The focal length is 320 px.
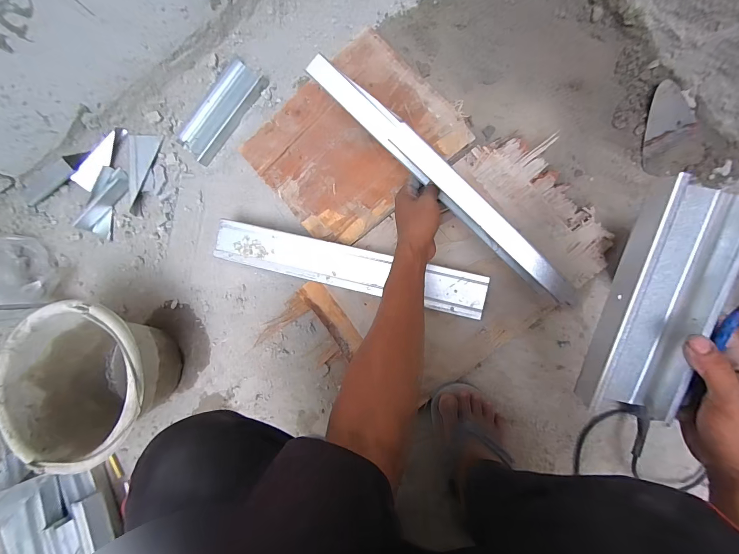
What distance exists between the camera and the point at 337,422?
31.7 cm

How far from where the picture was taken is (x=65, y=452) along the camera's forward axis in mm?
546

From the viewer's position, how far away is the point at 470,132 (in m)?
0.592

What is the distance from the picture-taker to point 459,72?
1.991 ft

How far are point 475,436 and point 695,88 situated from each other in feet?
2.187

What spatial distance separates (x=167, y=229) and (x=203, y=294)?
0.163 meters

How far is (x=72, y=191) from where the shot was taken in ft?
2.404

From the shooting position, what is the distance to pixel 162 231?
683 mm

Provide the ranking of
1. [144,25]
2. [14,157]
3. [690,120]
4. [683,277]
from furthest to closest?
[14,157]
[144,25]
[690,120]
[683,277]

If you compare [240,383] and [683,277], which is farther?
[240,383]

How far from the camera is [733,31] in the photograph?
0.445m

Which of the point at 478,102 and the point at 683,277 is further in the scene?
the point at 478,102

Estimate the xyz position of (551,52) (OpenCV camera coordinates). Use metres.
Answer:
(0.331, -0.409, 0.586)

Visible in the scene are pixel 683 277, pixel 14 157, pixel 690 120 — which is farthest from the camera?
pixel 14 157

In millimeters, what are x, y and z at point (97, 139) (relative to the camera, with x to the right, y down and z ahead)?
(-606, -307, 719)

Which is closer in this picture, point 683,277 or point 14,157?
point 683,277

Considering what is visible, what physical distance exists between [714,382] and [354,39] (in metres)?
0.729

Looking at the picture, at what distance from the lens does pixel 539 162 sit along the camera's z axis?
1.841 feet

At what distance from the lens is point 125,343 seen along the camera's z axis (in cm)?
49.3

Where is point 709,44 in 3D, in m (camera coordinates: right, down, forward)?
(0.502, -0.344, 0.476)

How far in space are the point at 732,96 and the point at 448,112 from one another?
41.7cm

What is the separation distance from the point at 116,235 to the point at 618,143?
100.7cm

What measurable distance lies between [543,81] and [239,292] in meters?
0.699
